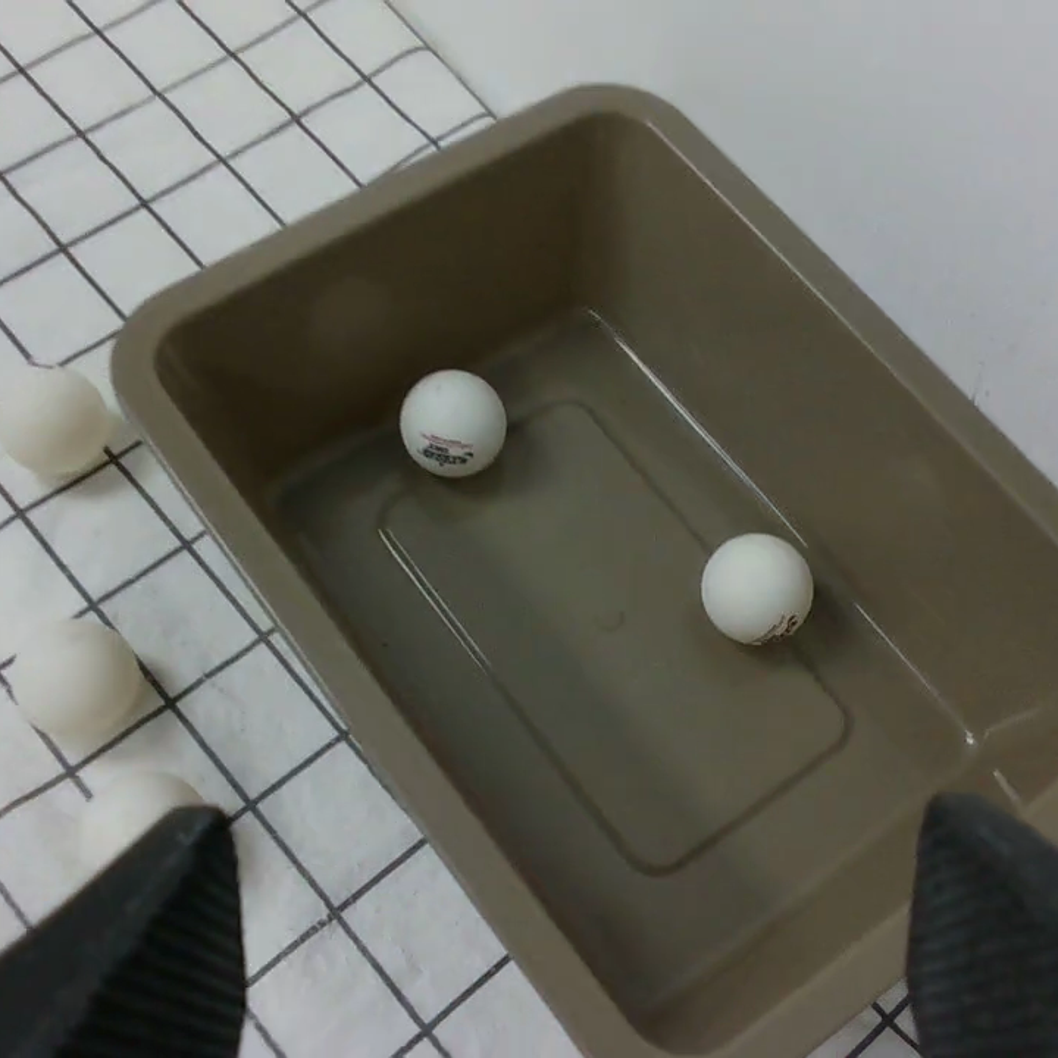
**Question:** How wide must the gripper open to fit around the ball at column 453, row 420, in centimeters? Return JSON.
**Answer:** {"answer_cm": 4}

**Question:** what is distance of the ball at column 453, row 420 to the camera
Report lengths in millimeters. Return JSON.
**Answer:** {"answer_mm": 496}

